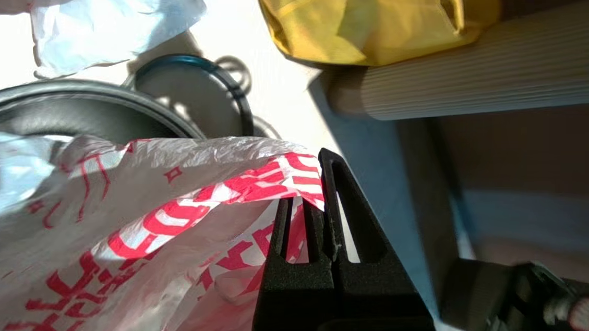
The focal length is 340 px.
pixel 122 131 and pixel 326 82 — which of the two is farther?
pixel 326 82

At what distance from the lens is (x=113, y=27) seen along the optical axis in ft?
1.565

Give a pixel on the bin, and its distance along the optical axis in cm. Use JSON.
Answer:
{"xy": [81, 116], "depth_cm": 31.5}

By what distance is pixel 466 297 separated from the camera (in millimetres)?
1169

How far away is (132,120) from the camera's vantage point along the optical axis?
0.335 m

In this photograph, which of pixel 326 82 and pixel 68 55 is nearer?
pixel 68 55

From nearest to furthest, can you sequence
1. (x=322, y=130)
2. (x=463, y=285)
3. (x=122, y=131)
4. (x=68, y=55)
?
1. (x=122, y=131)
2. (x=68, y=55)
3. (x=322, y=130)
4. (x=463, y=285)

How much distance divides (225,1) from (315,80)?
278 millimetres

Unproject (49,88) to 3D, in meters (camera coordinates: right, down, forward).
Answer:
(-0.205, -0.064, 0.278)

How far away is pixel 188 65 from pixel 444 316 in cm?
122.8

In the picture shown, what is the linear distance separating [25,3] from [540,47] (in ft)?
2.418

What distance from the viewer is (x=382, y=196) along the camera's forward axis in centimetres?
102.7

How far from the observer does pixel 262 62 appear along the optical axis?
732 mm

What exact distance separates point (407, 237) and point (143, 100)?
997 millimetres

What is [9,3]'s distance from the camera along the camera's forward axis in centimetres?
44.7

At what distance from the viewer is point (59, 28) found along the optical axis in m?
0.445

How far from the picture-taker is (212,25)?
2.140ft

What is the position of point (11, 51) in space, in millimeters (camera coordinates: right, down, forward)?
(-386, -155, 452)
